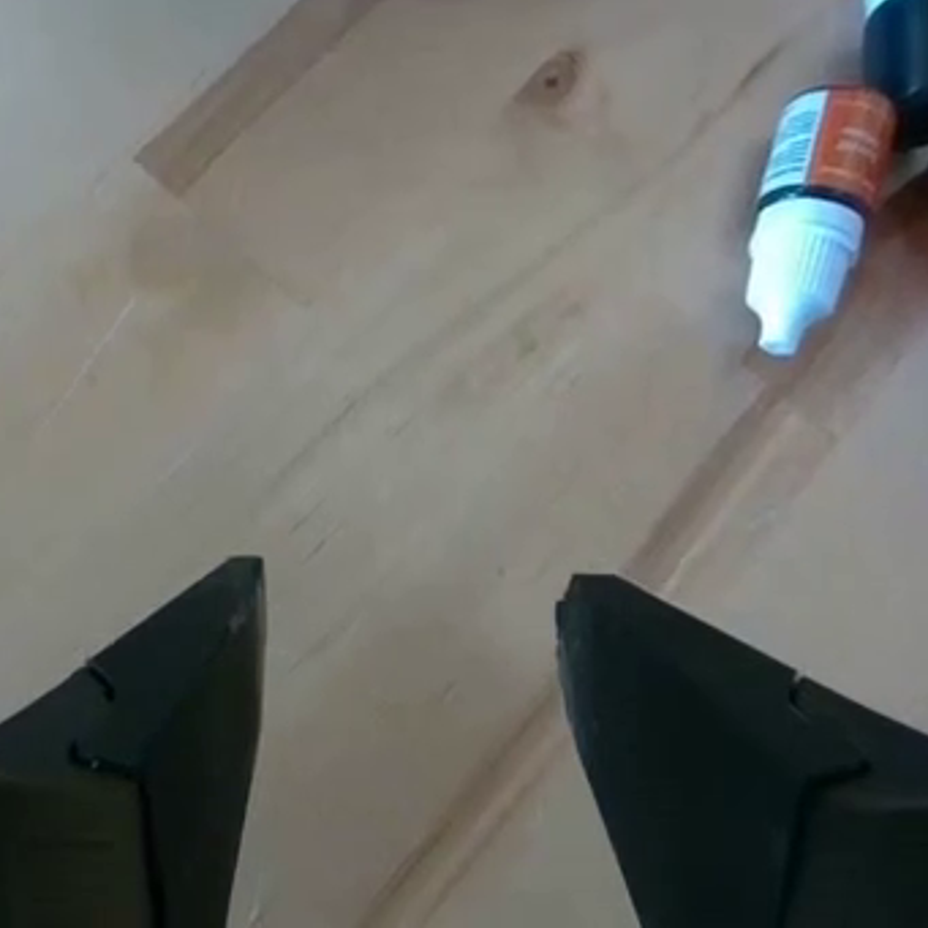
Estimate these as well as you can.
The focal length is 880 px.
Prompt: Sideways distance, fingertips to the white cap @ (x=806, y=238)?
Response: right by 2.8 in

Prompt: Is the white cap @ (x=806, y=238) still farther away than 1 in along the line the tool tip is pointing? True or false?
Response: true

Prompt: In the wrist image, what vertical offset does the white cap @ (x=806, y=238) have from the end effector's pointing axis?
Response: up by 1.5 in

